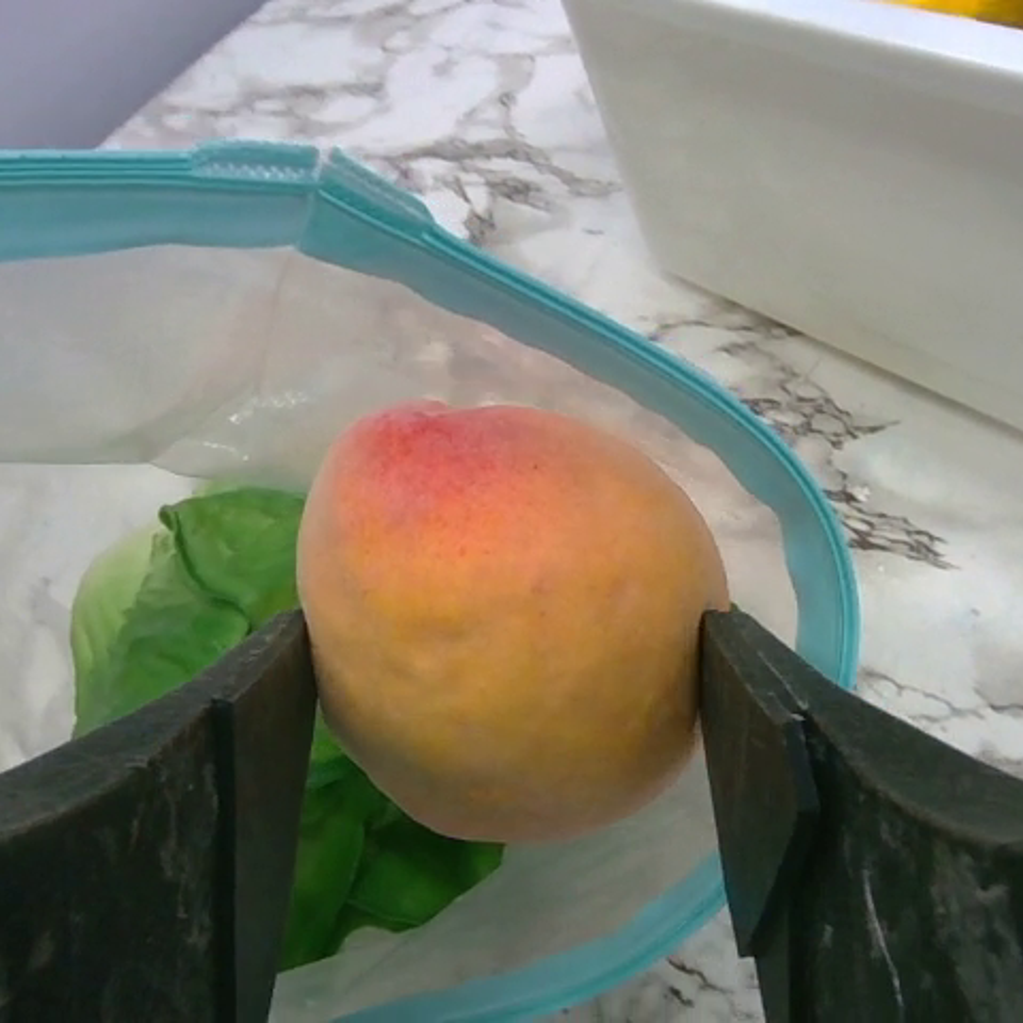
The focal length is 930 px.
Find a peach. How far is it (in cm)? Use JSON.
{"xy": [508, 555], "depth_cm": 12.5}
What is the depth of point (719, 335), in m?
0.36
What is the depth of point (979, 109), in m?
0.20
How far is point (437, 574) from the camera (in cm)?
12.4
